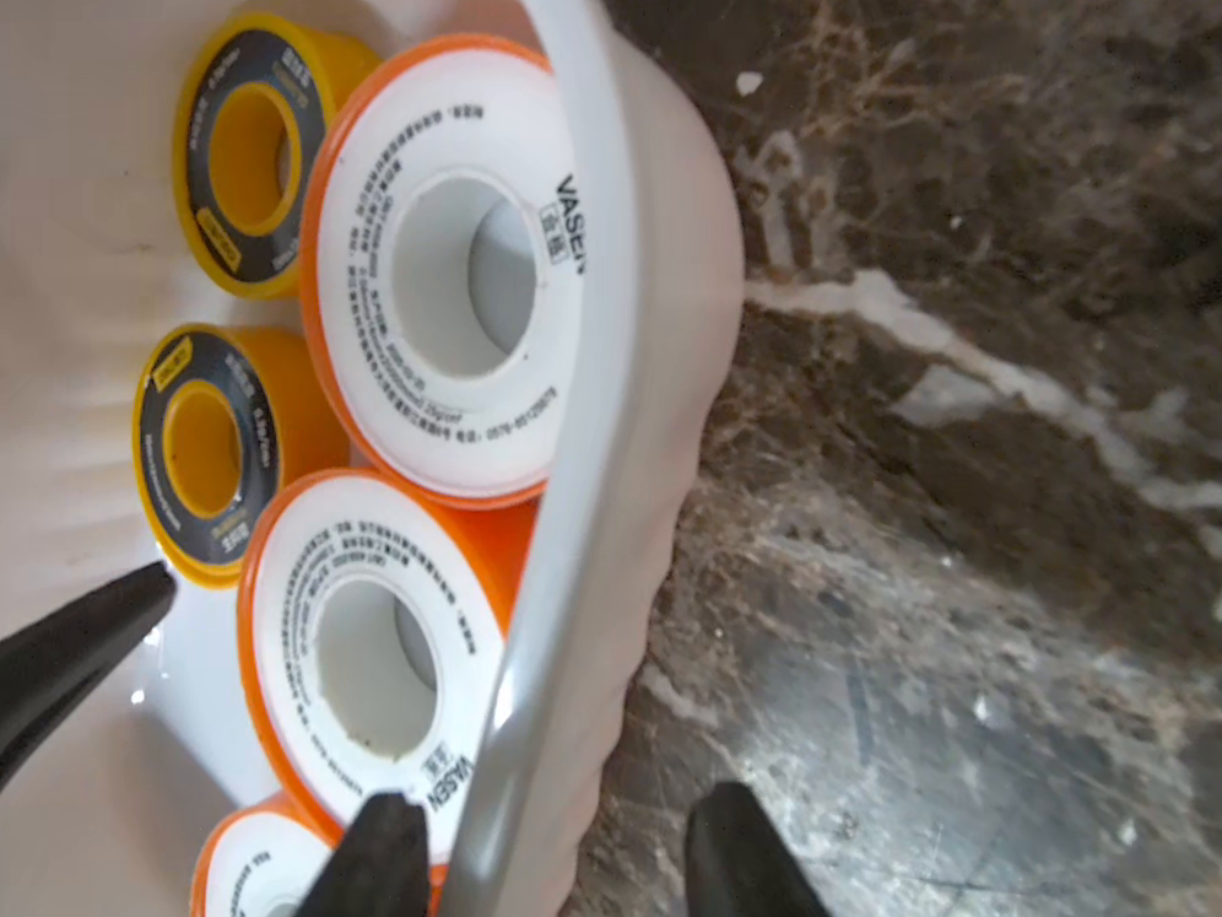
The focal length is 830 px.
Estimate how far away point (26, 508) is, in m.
0.199
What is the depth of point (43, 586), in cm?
20.9
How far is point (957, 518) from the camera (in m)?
0.123
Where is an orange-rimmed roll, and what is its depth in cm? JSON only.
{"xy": [425, 592], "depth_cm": 14.6}
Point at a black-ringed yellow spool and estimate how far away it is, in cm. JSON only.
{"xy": [269, 85], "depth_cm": 16.6}
